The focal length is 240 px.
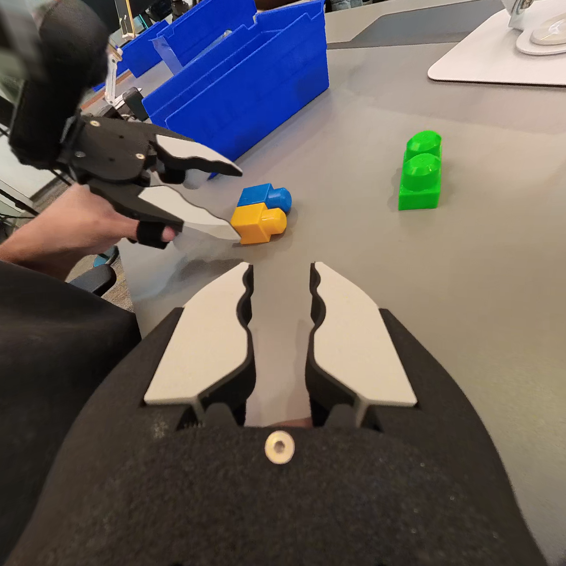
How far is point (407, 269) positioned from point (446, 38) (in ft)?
1.348

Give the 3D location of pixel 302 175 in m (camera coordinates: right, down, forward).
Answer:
(0.026, -0.142, 0.314)

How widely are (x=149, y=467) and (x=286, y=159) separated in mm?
372

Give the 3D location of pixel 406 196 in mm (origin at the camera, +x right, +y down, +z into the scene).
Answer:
(111, -77, 212)

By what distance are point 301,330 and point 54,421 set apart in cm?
19.4

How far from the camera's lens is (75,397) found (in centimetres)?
19.1

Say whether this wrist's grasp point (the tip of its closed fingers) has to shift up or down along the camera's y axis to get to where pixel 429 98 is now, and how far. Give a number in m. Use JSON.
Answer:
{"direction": "up", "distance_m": 0.221}

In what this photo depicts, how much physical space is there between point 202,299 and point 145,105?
1.771ft

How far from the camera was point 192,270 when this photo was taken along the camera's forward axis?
298 millimetres

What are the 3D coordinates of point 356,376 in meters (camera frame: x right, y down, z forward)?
(0.021, 0.027, 0.068)

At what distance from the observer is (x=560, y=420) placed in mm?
123

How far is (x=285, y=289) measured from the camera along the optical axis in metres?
0.230

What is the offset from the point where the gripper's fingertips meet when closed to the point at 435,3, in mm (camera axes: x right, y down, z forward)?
(275, -492, 284)

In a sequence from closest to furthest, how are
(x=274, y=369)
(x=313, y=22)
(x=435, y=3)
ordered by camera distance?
1. (x=274, y=369)
2. (x=313, y=22)
3. (x=435, y=3)

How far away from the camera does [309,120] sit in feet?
1.250

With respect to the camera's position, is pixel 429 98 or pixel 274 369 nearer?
pixel 274 369

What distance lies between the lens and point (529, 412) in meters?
0.128

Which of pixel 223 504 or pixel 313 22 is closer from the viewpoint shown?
pixel 223 504

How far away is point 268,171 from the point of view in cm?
34.9

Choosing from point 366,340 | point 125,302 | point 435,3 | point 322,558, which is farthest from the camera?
point 125,302

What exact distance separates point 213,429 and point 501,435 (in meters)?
0.161

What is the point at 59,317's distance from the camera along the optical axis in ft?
0.762

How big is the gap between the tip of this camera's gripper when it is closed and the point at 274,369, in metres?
0.095

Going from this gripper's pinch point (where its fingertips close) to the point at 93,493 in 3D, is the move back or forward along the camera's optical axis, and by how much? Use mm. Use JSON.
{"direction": "back", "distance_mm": 101}

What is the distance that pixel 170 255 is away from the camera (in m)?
0.331

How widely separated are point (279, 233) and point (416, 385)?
0.215 m

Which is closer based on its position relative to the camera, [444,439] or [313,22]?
[444,439]
